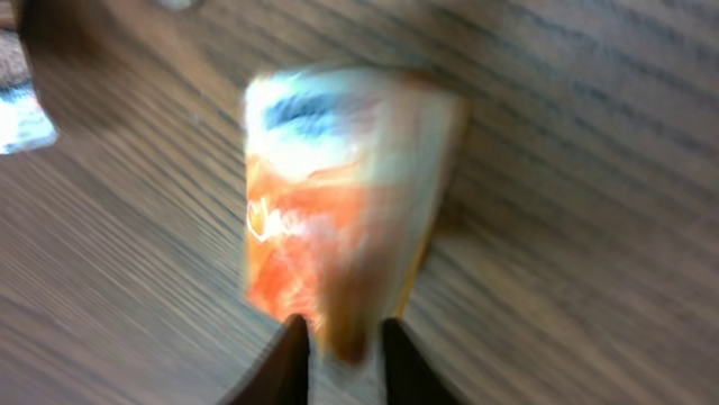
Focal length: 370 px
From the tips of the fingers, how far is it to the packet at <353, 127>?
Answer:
54 mm
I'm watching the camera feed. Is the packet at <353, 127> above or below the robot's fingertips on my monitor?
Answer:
above
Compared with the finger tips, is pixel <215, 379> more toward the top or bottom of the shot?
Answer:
bottom
